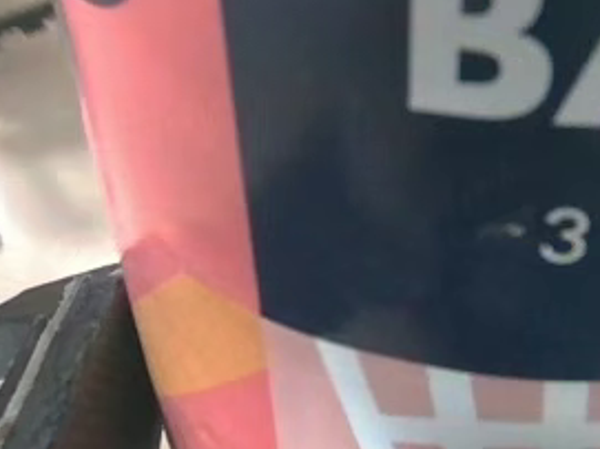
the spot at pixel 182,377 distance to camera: 6.7 centimeters
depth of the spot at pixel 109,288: 8.6 centimeters
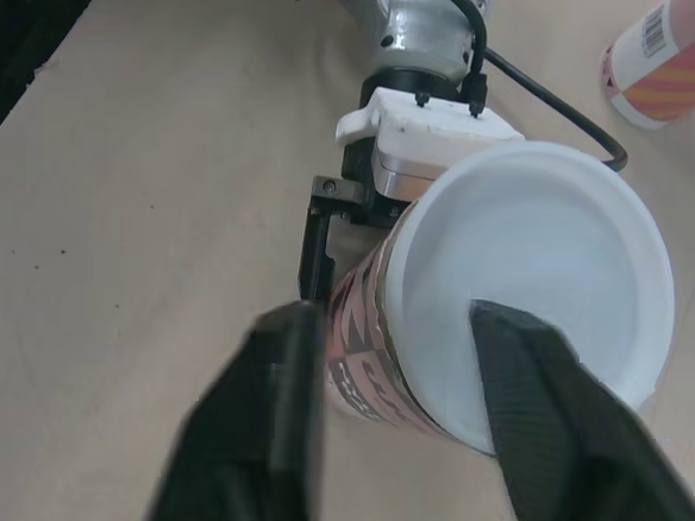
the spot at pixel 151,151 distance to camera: 24.0 centimeters
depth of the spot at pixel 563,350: 7.3 centimeters
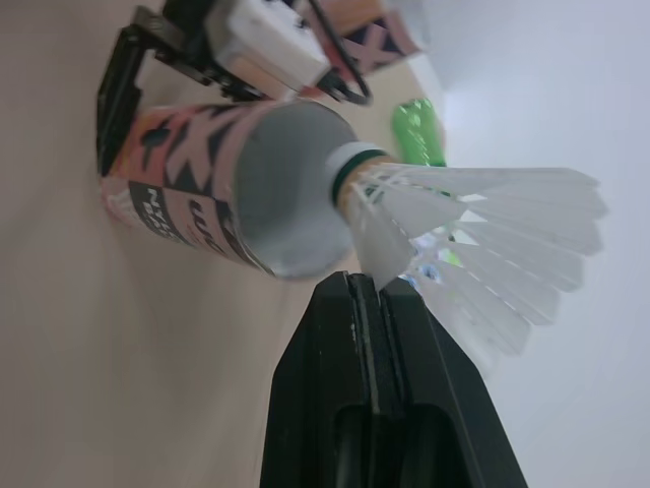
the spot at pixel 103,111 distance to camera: 19.4 centimeters
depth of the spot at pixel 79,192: 21.9 centimeters
